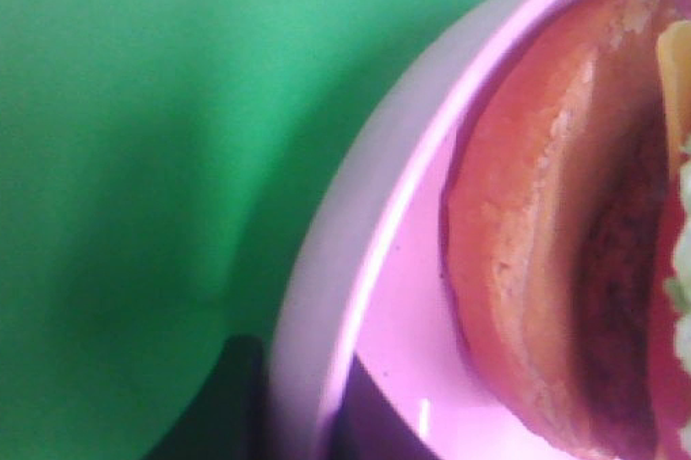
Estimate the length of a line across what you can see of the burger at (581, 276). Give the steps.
Actual size: about 8.6 cm
Endpoints: (581, 0), (581, 457)
Size in the image = 457 - 0 = 457 px
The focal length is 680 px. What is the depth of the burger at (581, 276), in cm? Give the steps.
Depth = focal length * actual size / size in the image = 680 * 8.6 / 457 = 12.8 cm
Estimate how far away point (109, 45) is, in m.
0.12
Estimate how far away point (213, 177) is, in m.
0.13
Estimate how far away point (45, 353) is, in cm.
11.4
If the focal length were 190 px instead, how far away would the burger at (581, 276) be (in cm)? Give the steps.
Depth = focal length * actual size / size in the image = 190 * 8.6 / 457 = 3.6 cm
